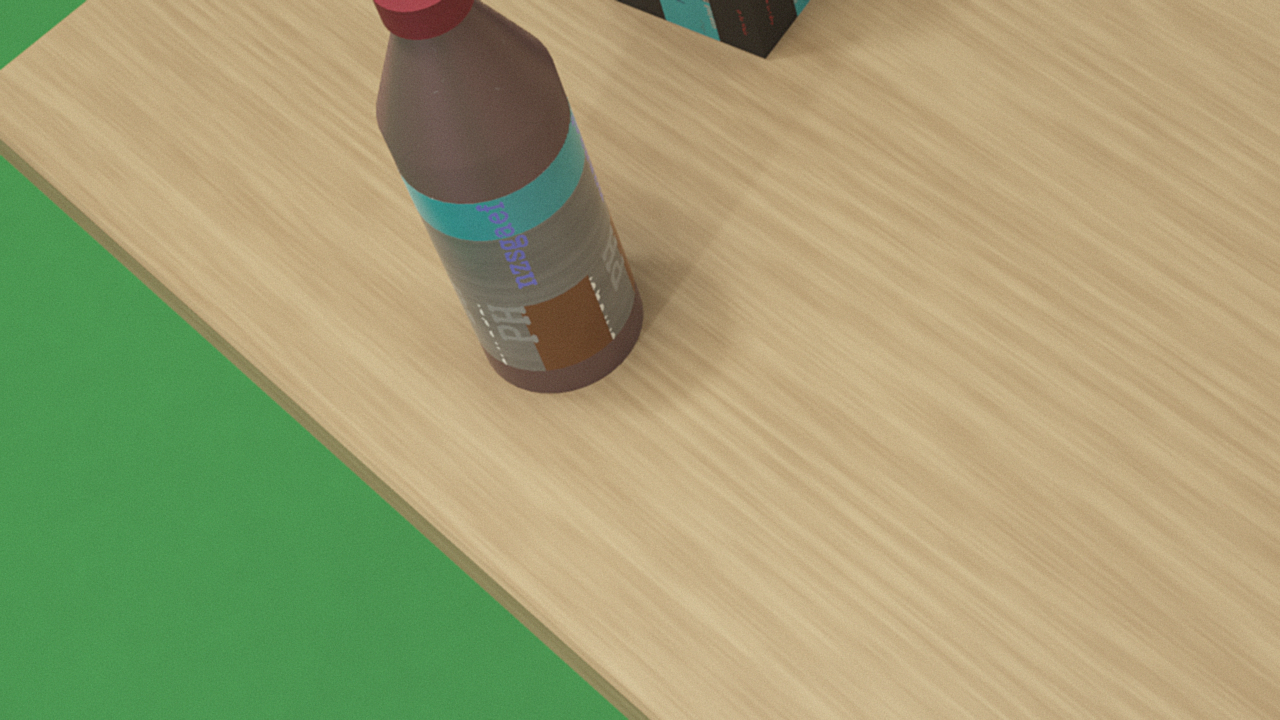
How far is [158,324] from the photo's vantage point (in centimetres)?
220.6

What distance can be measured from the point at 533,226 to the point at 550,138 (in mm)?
33

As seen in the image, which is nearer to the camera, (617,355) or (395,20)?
(395,20)

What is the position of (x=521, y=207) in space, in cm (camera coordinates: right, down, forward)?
(-3.8, -4.9, 84.4)

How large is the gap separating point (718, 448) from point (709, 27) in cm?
18.2

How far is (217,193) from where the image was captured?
1.015 m

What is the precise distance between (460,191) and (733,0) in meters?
0.183

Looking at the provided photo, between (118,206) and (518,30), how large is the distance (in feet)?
0.842

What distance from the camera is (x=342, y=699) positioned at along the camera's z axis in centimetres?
197.0

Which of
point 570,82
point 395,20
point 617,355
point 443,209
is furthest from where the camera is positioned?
point 570,82

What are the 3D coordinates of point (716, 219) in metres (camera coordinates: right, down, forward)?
(0.028, -0.051, 0.957)

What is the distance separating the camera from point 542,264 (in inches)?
34.23

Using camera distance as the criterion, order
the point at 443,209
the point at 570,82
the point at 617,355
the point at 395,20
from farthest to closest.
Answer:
the point at 570,82 → the point at 617,355 → the point at 443,209 → the point at 395,20

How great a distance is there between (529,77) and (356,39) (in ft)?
0.780

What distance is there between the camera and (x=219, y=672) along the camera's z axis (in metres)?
2.006

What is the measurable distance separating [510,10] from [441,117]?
0.230 m

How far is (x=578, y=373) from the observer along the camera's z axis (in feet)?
3.023

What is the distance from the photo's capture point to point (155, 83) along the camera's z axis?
105.4 cm

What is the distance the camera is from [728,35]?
99.5 cm

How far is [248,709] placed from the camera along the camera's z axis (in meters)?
1.983

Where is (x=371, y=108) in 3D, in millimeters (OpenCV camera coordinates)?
(-104, -97, 1022)
